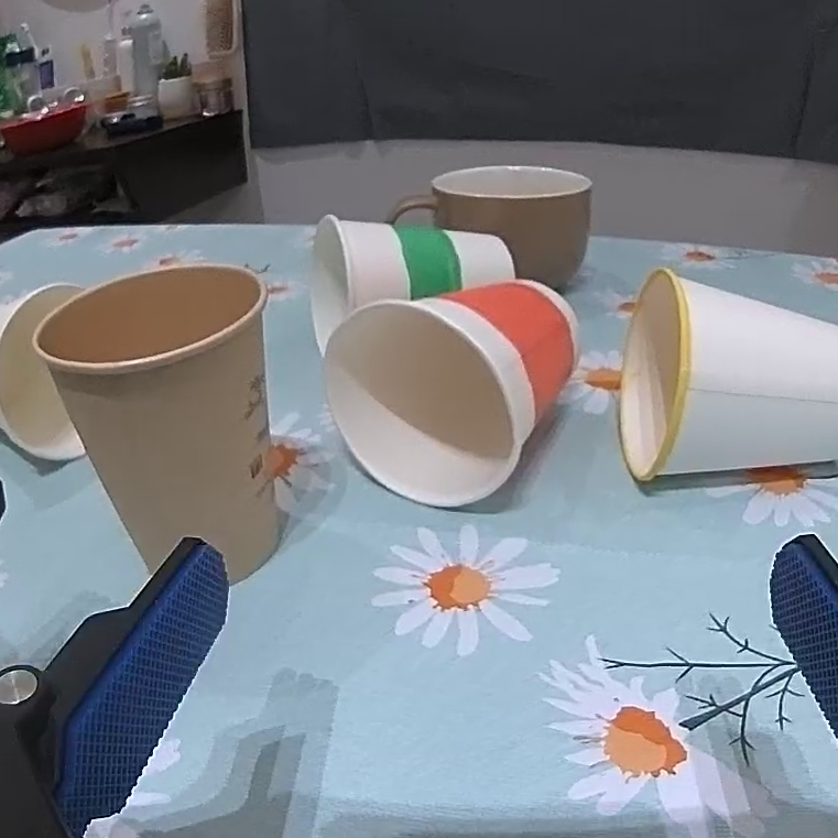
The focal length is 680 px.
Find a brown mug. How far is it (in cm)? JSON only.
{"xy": [515, 221], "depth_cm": 37.5}
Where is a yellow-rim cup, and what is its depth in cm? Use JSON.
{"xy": [747, 381], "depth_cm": 21.4}
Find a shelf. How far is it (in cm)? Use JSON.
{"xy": [86, 161], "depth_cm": 87.0}
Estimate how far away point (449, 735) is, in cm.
14.8
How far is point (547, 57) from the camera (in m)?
0.948
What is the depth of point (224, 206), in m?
1.138
